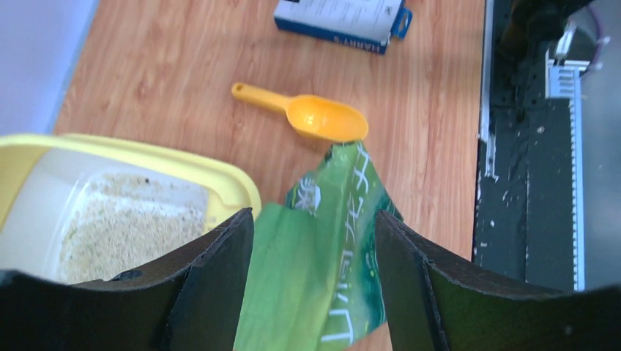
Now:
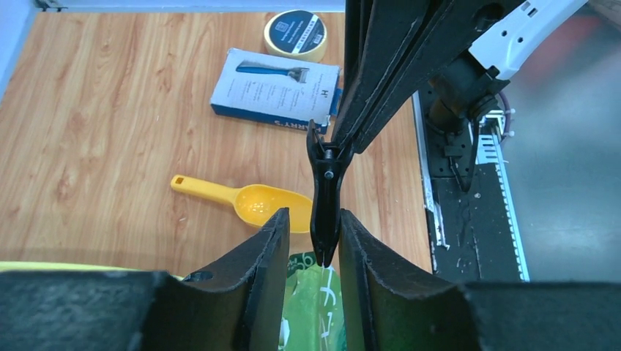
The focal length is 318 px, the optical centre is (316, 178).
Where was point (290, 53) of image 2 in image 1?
out of view
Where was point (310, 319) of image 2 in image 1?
[340, 190]
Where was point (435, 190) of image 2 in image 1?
[493, 120]
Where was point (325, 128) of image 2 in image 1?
[384, 48]
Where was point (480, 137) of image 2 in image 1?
[558, 68]
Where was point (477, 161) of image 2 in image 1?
[548, 95]
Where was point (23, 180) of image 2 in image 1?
[112, 79]
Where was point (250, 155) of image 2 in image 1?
[306, 70]
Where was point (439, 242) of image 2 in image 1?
[487, 173]
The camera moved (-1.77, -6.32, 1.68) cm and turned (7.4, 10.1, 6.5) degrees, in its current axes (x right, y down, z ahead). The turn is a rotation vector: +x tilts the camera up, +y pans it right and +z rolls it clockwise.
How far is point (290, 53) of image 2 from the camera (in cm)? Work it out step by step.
Same point in image 1: out of view, so can't triangulate
Depth ≈ 52.6 cm
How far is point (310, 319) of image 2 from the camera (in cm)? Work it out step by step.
Same point in image 1: (340, 190)
Lens distortion: small
With the camera's turn undone = (340, 190) rotated by (-7.4, -10.1, -6.5) degrees = (287, 232)
Parallax in y = 232 − 319 = -87 px
Pixels from centre = 232 − 178 = 54 px
Depth = (focal length × move down − pixels from centre × move ahead) / parallax = (318 × (-6.32) − 54 × 1.68) / (-87) = (-2009.76 − 90.72) / (-87) = -2100.48 / (-87) = 24.1 cm
